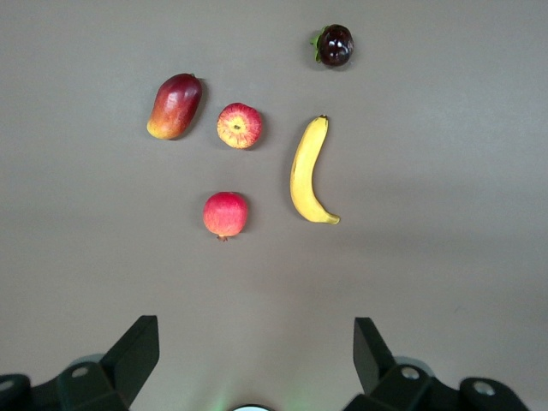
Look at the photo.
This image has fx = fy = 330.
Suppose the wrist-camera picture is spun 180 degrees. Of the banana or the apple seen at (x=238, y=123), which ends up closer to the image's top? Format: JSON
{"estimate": "the banana"}
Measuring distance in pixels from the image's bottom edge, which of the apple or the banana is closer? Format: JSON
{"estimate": "the banana"}
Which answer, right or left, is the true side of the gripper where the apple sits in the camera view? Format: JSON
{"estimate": "left"}
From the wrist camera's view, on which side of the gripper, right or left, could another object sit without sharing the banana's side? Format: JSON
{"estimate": "left"}
